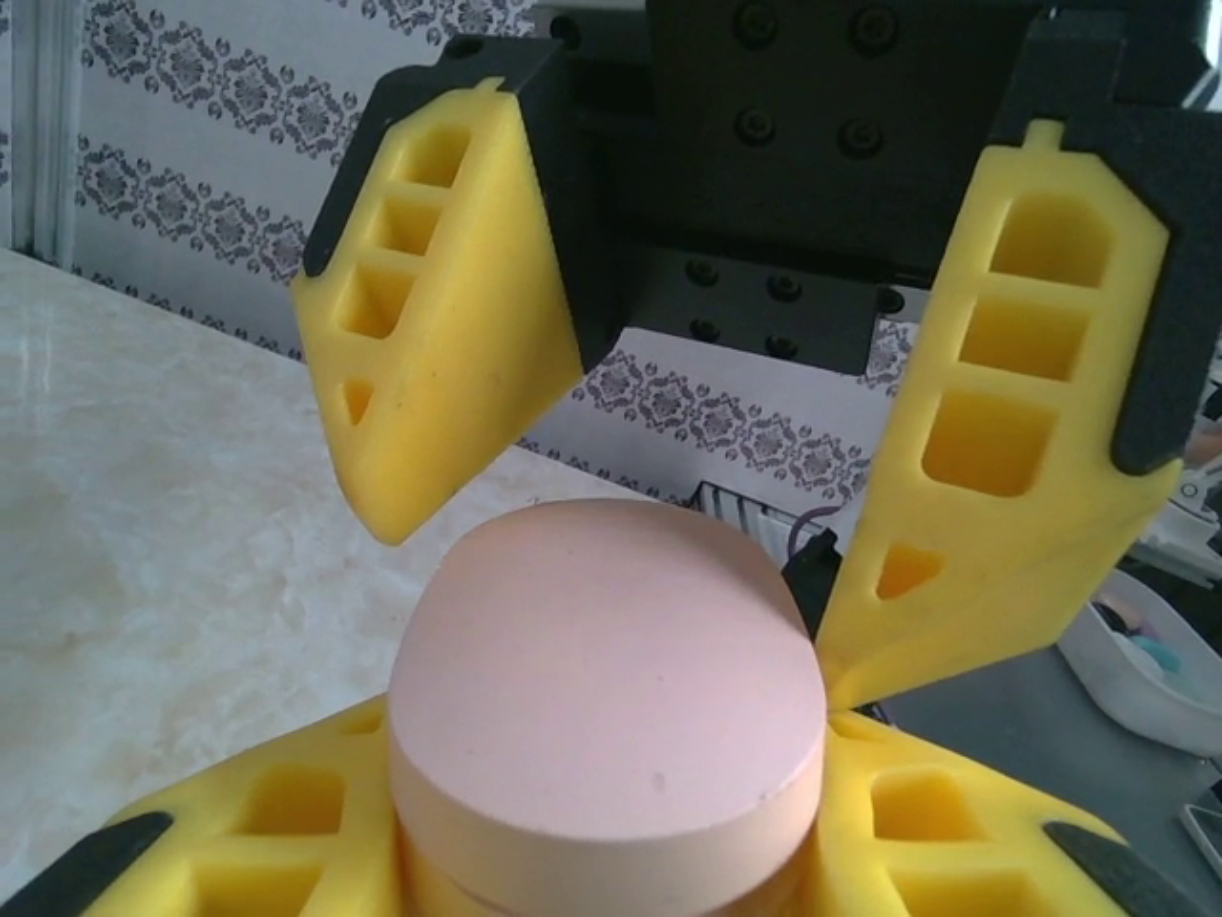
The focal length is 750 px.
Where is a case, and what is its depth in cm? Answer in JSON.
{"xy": [608, 669], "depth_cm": 6.6}
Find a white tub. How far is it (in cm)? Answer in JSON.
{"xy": [1146, 669], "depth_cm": 71.5}
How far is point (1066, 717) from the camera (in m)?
0.706
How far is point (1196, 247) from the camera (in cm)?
7.4
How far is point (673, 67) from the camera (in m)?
0.116
